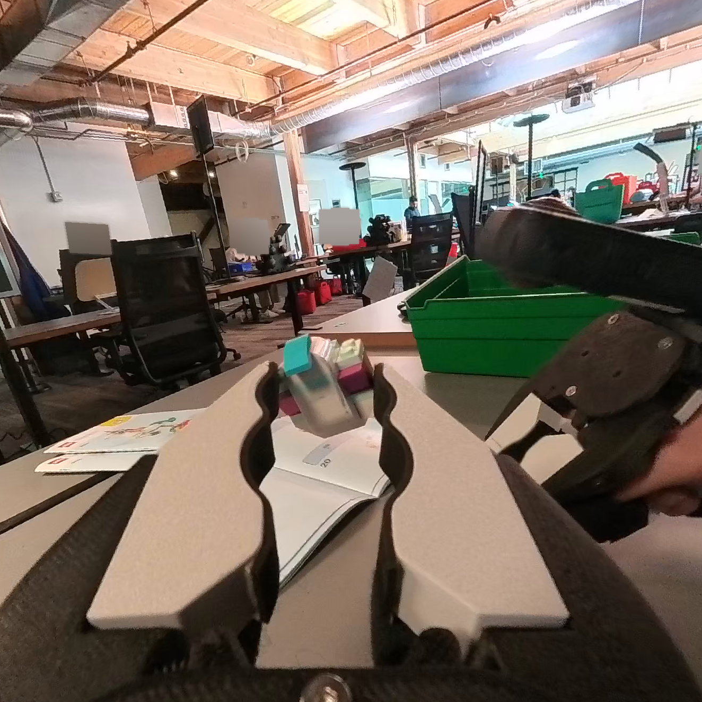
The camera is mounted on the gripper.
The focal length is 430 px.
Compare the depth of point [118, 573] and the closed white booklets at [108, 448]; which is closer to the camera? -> point [118, 573]
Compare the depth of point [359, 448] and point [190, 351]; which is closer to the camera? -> point [359, 448]
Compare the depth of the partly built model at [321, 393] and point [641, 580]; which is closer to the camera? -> the partly built model at [321, 393]
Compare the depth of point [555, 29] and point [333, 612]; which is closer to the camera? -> point [333, 612]
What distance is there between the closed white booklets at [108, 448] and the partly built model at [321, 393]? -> 16.1 in
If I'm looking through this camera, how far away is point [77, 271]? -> 91.4 in
